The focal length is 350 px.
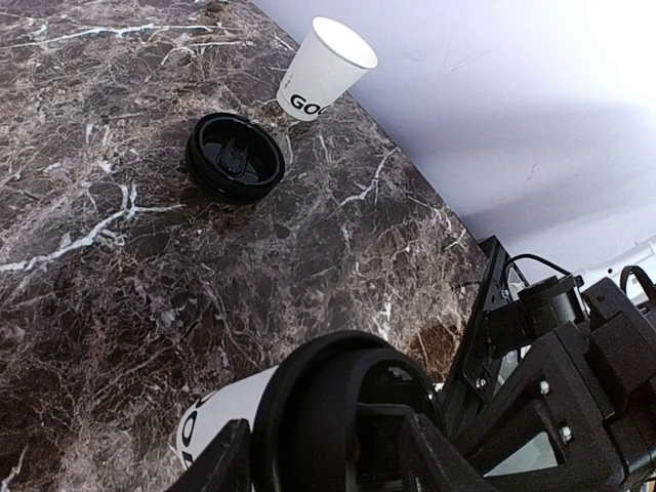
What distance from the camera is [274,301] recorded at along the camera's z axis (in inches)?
11.36

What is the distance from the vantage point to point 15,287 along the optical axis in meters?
0.175

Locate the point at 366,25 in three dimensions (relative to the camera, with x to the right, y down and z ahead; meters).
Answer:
(0.079, -0.373, 0.507)

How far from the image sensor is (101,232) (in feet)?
0.751

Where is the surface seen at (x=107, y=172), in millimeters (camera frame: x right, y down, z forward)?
(-175, -62, 250)

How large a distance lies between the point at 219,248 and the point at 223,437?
21.6 centimetres

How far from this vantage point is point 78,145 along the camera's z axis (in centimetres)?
24.2

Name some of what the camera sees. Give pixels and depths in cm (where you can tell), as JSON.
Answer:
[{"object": "loose black lid", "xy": [236, 156], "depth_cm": 30.8}, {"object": "takeout coffee", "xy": [220, 419]}]

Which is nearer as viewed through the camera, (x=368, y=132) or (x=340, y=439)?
(x=340, y=439)

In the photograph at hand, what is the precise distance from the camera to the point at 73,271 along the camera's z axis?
0.675ft

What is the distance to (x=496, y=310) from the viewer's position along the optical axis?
1.368 ft

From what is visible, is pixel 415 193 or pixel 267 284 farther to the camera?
pixel 415 193

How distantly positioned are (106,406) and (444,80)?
0.590 metres

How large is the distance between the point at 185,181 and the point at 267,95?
180mm

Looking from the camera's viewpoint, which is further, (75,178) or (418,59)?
(418,59)

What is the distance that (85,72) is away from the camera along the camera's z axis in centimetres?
27.1

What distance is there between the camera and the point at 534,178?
0.497 m

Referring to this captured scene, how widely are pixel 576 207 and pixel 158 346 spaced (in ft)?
2.029
